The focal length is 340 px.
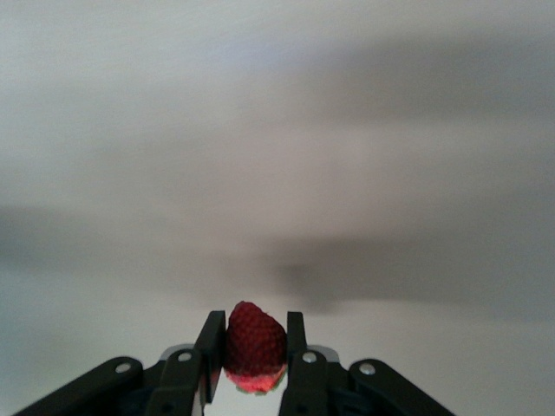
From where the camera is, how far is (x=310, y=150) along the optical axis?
160 millimetres

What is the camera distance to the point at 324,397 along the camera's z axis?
90 millimetres

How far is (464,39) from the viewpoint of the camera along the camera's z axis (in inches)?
5.05

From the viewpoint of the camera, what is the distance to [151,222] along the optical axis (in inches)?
7.76

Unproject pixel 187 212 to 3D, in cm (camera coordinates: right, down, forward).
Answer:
(-5.2, 0.2, 18.9)

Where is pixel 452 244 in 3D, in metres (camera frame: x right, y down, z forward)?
(0.087, 0.018, 0.168)

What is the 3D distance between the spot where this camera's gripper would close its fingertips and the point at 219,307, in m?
0.06

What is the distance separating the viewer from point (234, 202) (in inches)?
7.11

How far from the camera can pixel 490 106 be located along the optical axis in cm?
13.7

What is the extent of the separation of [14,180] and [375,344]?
243 millimetres

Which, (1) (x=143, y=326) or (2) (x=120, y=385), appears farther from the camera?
(1) (x=143, y=326)

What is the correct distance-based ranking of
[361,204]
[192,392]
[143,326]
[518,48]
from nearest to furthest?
[192,392], [518,48], [361,204], [143,326]

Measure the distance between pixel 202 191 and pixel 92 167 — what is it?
0.07 meters

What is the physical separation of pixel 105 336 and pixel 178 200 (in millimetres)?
145

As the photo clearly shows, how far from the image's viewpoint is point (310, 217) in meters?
0.18

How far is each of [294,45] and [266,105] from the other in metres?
0.03

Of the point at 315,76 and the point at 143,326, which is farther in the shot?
the point at 143,326

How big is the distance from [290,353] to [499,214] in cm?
11.7

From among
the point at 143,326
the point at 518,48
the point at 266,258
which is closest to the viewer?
the point at 518,48

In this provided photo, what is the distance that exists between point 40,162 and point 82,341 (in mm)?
151

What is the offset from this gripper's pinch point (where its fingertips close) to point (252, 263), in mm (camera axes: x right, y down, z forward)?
(-5, -28, 33)

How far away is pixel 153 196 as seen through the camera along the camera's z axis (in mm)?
188

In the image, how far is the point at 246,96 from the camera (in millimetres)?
154

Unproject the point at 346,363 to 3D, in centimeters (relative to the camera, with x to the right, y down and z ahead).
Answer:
(4.4, 10.1, 21.8)

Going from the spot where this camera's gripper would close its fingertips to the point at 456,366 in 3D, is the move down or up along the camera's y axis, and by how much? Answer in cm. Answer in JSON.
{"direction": "down", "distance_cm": 3.6}

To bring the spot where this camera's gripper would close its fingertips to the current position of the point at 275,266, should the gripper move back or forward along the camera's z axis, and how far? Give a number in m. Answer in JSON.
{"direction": "forward", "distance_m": 0.031}
